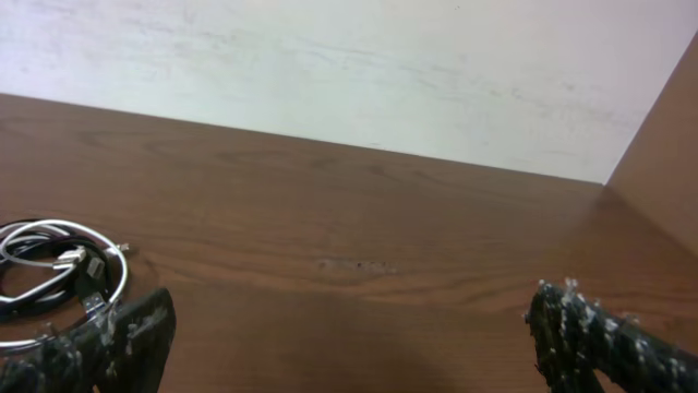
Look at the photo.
Operator: Tell me the distance from the camera to the spot at pixel 154,157. Roughly is fine.
Robot: Seen from the camera, the spot at pixel 154,157 lies at a depth of 0.47 meters.
Operator: Which one is more distant from the lens: the spot at pixel 343,206 or the spot at pixel 520,68?
Robot: Comparing the spot at pixel 520,68 and the spot at pixel 343,206, the more distant object is the spot at pixel 520,68.
Operator: Find the depth of the spot at pixel 372,338. Roughly is fine.
Robot: Along the camera's viewing axis, the spot at pixel 372,338 is 0.29 meters out.
Operator: Is the spot at pixel 303,76 in excess of 0.3 meters from the lens? (yes/no)
Robot: yes
Operator: Please give distance of the spot at pixel 343,206 from the spot at pixel 303,76. Roughly is fine.
Robot: The 3D distance between the spot at pixel 343,206 and the spot at pixel 303,76 comes to 0.23 meters.
Operator: What's the distance between the spot at pixel 301,19 and the spot at pixel 520,68? Roughly is fine.
Robot: In the real scene, the spot at pixel 301,19 and the spot at pixel 520,68 are separated by 0.34 meters, point to point.
Operator: Less than 0.4 meters from the camera: is that where the spot at pixel 580,229 is? (yes/no)
Robot: no
